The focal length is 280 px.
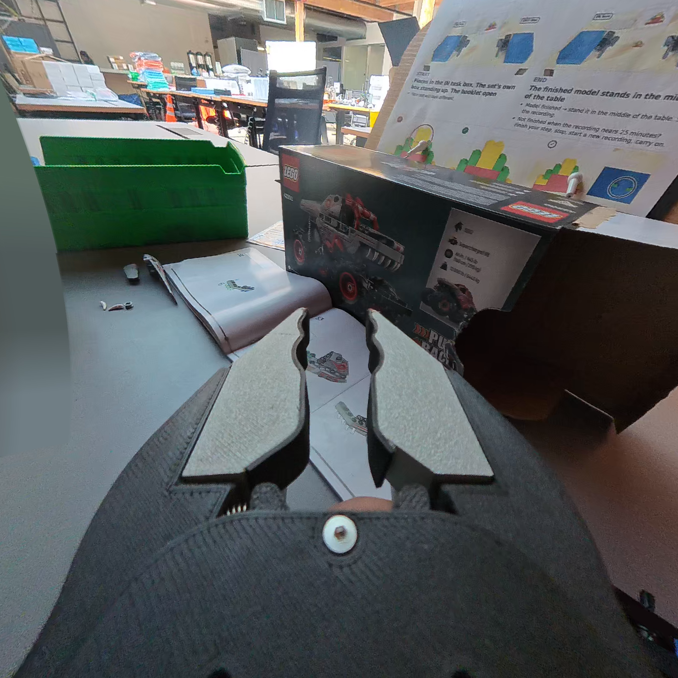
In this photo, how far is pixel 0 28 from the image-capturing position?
13.283 feet

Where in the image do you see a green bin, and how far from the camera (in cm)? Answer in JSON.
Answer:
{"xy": [143, 194], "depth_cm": 36.3}

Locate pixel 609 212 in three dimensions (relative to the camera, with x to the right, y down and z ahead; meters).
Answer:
(0.170, -0.079, 0.179)

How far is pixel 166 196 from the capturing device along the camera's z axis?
0.37m

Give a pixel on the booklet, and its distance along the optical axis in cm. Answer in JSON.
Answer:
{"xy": [249, 290], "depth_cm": 31.9}

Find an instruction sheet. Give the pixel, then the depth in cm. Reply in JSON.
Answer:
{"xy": [550, 91], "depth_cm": 26.0}

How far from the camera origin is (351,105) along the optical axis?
439.2 cm

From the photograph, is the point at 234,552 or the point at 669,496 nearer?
the point at 234,552

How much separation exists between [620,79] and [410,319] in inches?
10.19

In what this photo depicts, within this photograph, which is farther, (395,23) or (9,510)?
(395,23)

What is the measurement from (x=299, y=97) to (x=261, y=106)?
2.06 metres

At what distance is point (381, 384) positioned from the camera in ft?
0.29

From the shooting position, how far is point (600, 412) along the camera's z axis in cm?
23.8

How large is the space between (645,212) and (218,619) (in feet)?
1.14

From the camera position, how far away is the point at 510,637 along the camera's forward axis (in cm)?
3.9

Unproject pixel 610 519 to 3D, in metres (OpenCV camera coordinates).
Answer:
(0.167, 0.111, 0.175)

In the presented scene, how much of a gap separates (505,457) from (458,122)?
0.37 meters

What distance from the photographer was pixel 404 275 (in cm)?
22.8

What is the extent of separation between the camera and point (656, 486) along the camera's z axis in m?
0.19

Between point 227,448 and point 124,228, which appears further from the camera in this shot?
point 124,228
